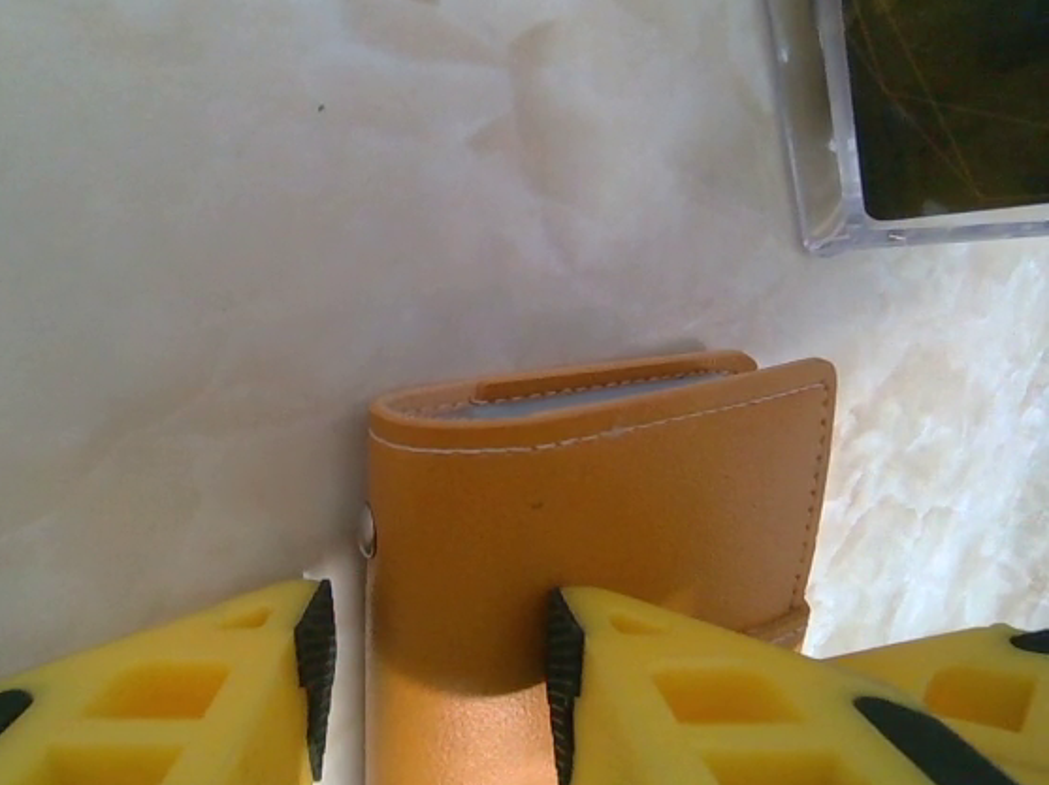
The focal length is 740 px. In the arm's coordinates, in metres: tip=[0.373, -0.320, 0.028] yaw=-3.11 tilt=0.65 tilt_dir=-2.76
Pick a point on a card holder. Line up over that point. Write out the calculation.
Card holder: at (597, 494)
Where the gripper would land: (440, 619)
Gap right in the image ≈ 0.016 m
Gap up in the image ≈ 0.017 m
Image right, in the arm's axes = (cos(yaw), sin(yaw)) = (cos(-3.11), sin(-3.11)) = (-1.000, -0.032)
Image up, in the arm's axes = (-sin(yaw), cos(yaw)) = (0.032, -1.000)
Move = gap right × image right + gap up × image up = 0.016 × (-1.000, -0.032) + 0.017 × (0.032, -1.000) = (-0.015, -0.018) m
Goal = tip + move = (0.373, -0.320) + (-0.015, -0.018) = (0.358, -0.338) m
Distance to move = √((-0.015)² + (-0.018)²) = 0.023 m
Lined up before moving (within 0.02 m)? 0.023 ≥ 0.02, so no
